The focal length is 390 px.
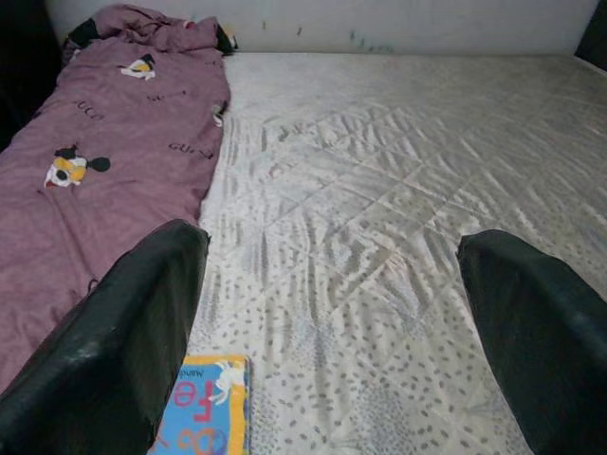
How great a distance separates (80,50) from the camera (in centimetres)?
112.6

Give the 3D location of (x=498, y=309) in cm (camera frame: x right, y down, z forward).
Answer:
(4.3, 1.9, 8.4)

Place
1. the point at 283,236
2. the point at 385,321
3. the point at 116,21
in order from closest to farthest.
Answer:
1. the point at 385,321
2. the point at 283,236
3. the point at 116,21

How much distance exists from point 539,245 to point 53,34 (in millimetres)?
1427

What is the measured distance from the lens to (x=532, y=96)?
111.0 centimetres

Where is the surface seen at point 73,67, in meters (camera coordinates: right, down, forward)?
(-0.623, -0.420, 1.038)

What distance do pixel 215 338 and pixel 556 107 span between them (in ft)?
3.594

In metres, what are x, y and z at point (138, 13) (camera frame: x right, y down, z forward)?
(-0.501, -0.635, 1.164)

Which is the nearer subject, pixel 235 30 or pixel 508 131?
pixel 508 131

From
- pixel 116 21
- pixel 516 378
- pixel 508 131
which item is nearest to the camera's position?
pixel 516 378

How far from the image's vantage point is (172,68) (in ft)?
3.407

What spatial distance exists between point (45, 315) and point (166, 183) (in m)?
0.311

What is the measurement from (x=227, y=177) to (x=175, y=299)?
0.675 meters

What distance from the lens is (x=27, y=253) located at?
0.537 meters

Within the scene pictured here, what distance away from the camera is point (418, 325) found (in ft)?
1.631

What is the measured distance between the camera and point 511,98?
1096 mm

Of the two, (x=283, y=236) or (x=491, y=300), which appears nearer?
(x=491, y=300)

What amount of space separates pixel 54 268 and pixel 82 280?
0.192 ft

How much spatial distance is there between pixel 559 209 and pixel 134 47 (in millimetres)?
1144

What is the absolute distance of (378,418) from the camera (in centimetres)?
40.8

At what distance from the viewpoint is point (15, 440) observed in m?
0.047

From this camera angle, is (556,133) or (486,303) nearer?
(486,303)

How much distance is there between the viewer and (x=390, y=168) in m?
0.781
